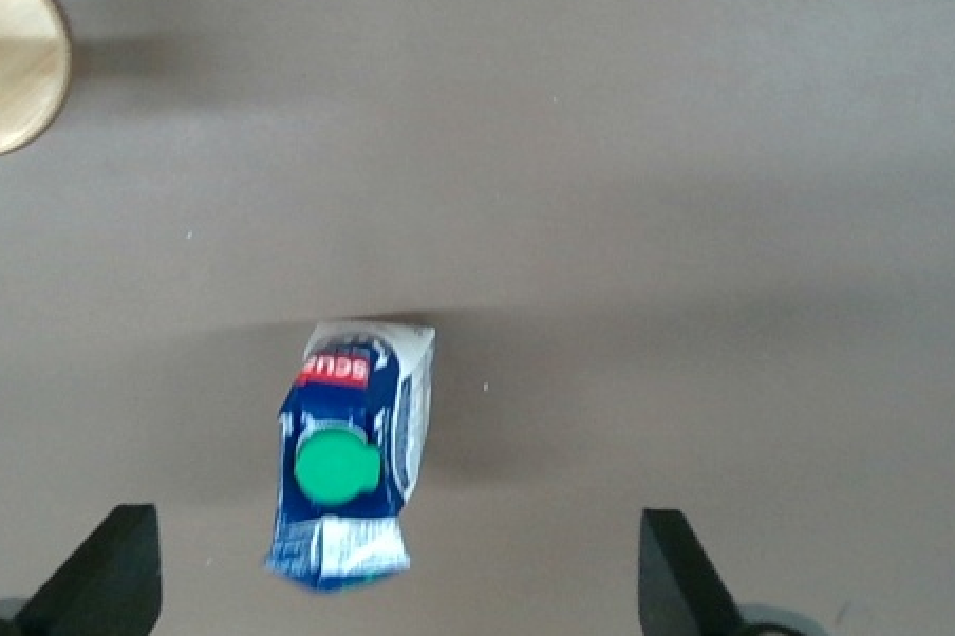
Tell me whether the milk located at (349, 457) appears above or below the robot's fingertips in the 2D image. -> The milk located at (349, 457) appears above the robot's fingertips in the 2D image.
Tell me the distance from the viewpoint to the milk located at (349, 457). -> That's 34.8cm.
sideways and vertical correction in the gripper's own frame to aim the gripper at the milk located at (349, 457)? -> It's 3.3cm left and 4.3cm down.
